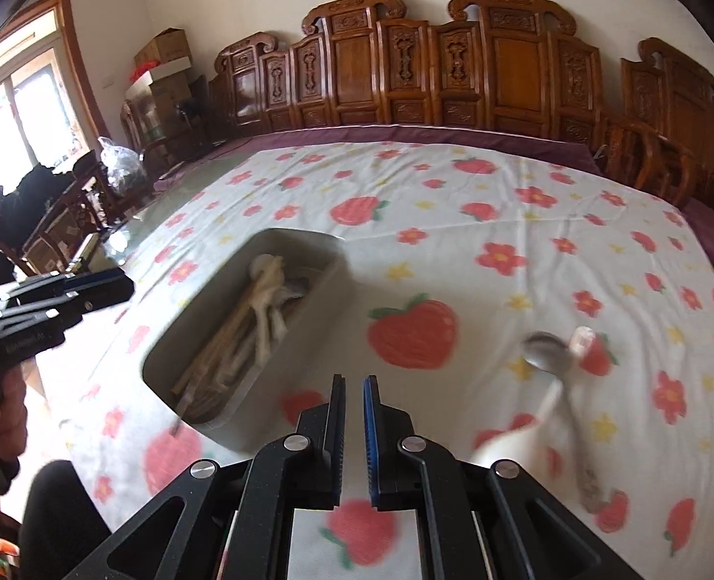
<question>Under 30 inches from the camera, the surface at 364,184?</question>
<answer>yes</answer>
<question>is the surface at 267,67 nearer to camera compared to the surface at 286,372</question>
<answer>no</answer>
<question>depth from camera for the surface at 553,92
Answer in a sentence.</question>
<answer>Seen from the camera, the surface at 553,92 lies at a depth of 30.1 inches.</answer>
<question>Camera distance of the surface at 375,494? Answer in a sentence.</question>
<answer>In camera coordinates, the surface at 375,494 has a depth of 2.5 inches.</answer>
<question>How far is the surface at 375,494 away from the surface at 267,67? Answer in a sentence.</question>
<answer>distance from the surface at 375,494 to the surface at 267,67 is roughly 71.1 inches</answer>
